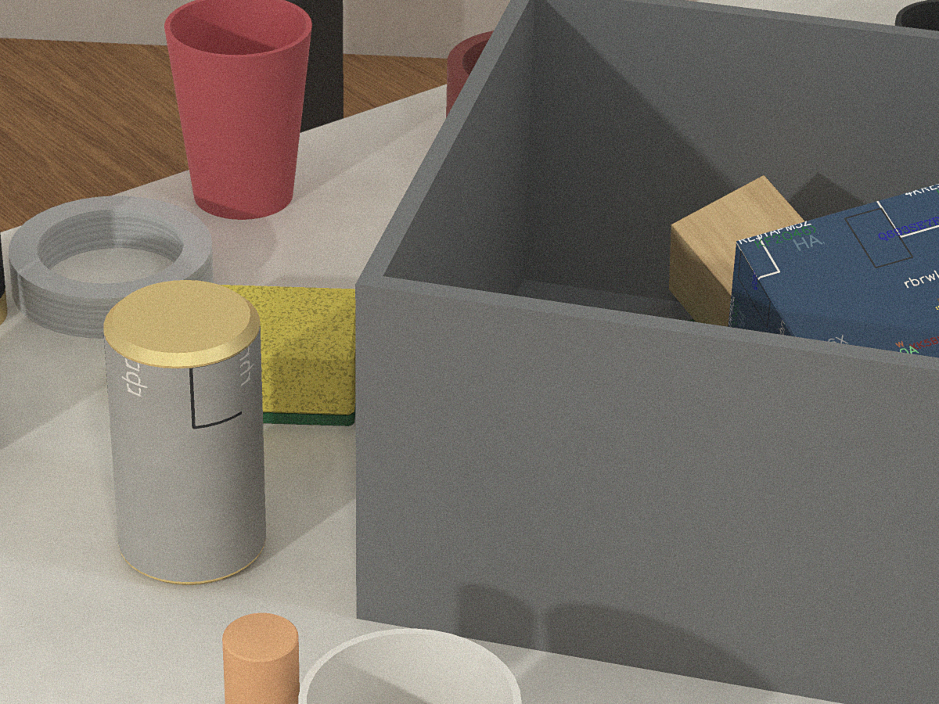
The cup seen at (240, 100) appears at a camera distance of 129.5cm.
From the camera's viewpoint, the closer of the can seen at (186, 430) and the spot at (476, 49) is the can seen at (186, 430).
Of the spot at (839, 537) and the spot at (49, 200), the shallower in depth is the spot at (839, 537).
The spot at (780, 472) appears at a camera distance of 96.5cm.
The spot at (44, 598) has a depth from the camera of 106.5cm.
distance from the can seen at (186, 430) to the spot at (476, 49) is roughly 47.1cm
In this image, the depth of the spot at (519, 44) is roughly 118.5cm.
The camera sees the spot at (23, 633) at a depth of 104.4cm.
